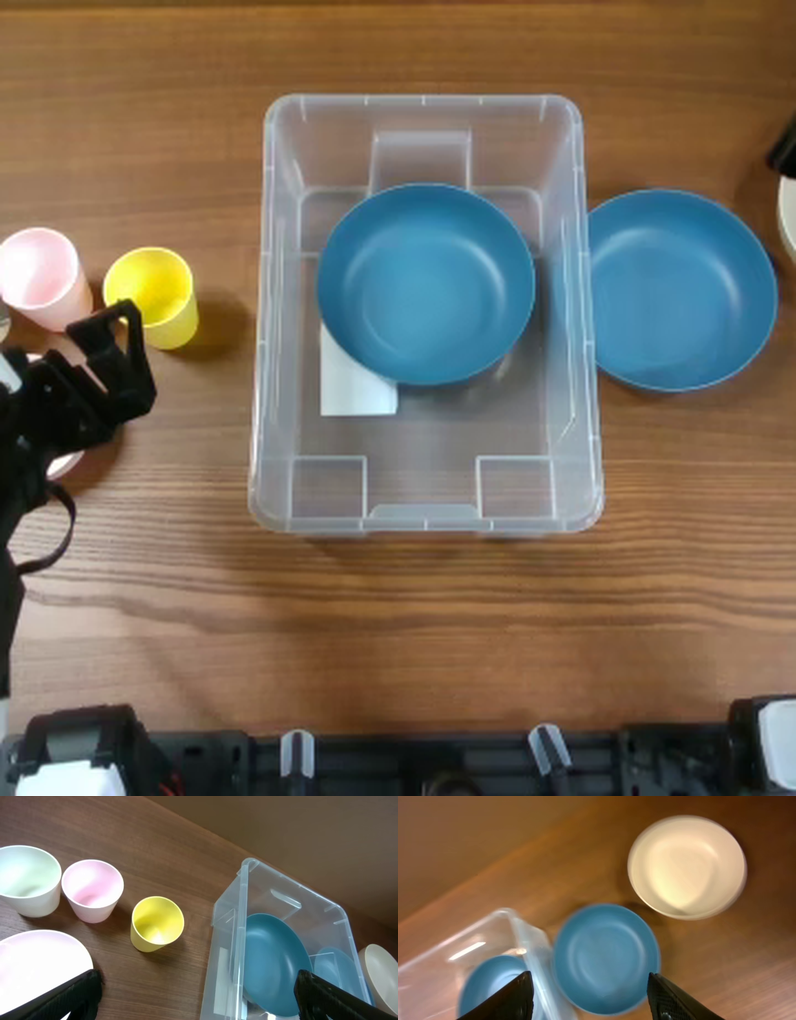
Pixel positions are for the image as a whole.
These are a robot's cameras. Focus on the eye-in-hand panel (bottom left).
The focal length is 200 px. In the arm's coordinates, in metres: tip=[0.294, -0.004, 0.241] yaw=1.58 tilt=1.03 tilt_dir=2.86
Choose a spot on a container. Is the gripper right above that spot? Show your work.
Container: pixel (239, 939)
Going straight down, the gripper lands at: (124, 1007)
Error right in the image ≈ 0.122 m
Error up in the image ≈ 0.083 m
Image right, in the arm's axes = (cos(yaw), sin(yaw)) = (cos(1.58), sin(1.58)) = (-0.009, 1.000)
Image up, in the arm's axes = (-sin(yaw), cos(yaw)) = (-1.000, -0.009)
Move = error right · image right + error up · image up = 0.122 · (-0.009, 1.000) + 0.083 · (-1.000, -0.009) = (-0.084, 0.121) m
Target = tip + move = (0.294, -0.004) + (-0.084, 0.121) = (0.210, 0.117) m
Distance to move = √((-0.084)² + 0.121²) = 0.147 m
Lined up (within 0.02 m)? 0.147 ≥ 0.02, so no
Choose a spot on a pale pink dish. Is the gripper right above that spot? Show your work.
Pale pink dish: pixel (37, 964)
Going straight down, the gripper lands at: (124, 1007)
Error right in the image ≈ -0.124 m
Error up in the image ≈ 0.049 m
Image right, in the arm's axes = (cos(yaw), sin(yaw)) = (cos(1.58), sin(1.58)) = (-0.009, 1.000)
Image up, in the arm's axes = (-sin(yaw), cos(yaw)) = (-1.000, -0.009)
Move = error right · image right + error up · image up = -0.124 · (-0.009, 1.000) + 0.049 · (-1.000, -0.009) = (-0.048, -0.124) m
Target = tip + move = (0.294, -0.004) + (-0.048, -0.124) = (0.246, -0.128) m
Distance to move = √((-0.048)² + (-0.124)²) = 0.133 m
Lined up (within 0.02 m)? 0.133 ≥ 0.02, so no
